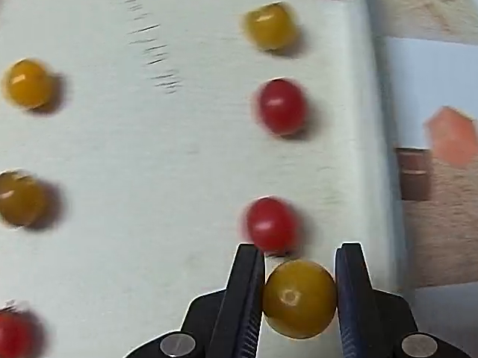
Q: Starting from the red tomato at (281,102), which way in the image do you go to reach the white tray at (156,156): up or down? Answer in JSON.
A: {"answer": "down"}
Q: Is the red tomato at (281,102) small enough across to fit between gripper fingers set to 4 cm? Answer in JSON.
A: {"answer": true}
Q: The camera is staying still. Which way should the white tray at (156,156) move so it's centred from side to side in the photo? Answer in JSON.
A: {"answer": "right"}
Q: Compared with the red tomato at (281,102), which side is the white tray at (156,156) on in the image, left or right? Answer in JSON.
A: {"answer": "left"}
